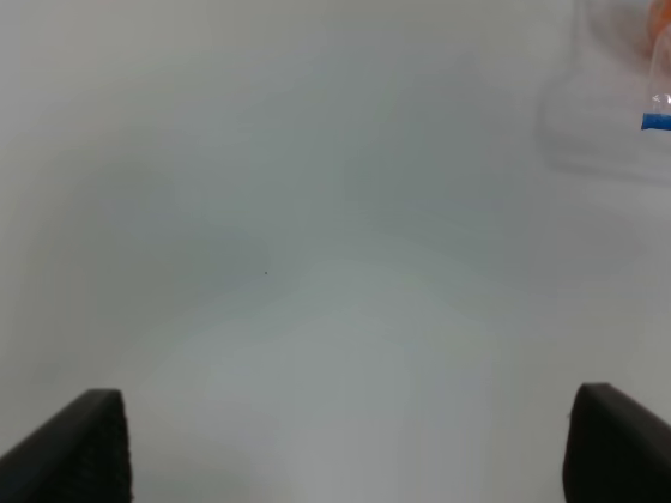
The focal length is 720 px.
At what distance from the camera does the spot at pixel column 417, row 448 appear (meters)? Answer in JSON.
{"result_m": 0.386}

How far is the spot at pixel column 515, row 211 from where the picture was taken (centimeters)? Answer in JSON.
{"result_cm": 48.5}

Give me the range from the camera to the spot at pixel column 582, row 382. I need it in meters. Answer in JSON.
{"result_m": 0.415}

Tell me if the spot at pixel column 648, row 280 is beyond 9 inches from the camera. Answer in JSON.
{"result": true}

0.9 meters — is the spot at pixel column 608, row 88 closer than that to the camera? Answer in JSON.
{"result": true}

